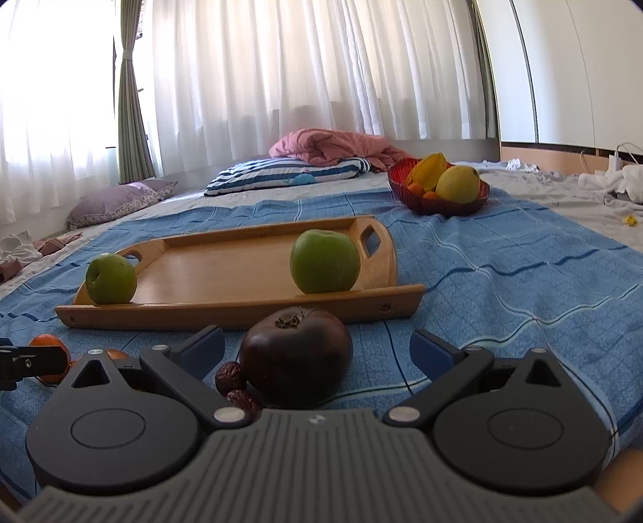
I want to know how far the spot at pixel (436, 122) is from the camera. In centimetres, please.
160

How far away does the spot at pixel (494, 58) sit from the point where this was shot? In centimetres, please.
122

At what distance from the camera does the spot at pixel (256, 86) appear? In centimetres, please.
155

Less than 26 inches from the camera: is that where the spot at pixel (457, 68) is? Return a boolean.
false

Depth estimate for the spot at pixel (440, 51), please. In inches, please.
57

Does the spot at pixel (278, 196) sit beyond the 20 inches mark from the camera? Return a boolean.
true

